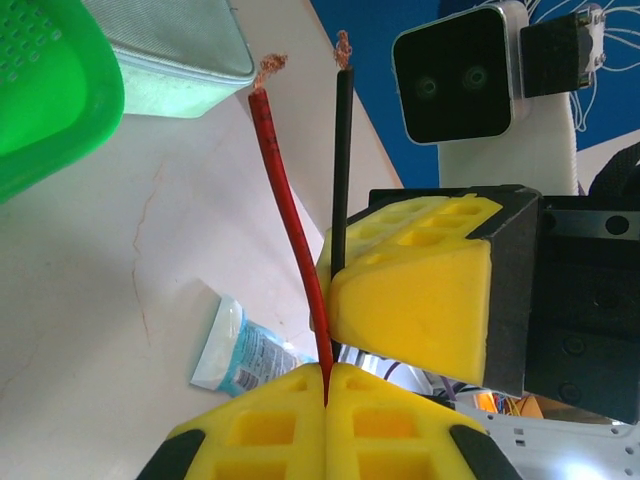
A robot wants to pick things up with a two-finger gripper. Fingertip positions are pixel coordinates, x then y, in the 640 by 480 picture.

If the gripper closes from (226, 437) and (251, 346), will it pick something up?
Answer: No

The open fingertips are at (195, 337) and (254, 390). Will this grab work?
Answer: Yes

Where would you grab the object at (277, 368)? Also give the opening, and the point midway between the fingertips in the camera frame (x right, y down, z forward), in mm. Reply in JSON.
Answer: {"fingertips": [[244, 398], [266, 320]], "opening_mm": 88, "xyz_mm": [-67, 123, 411]}

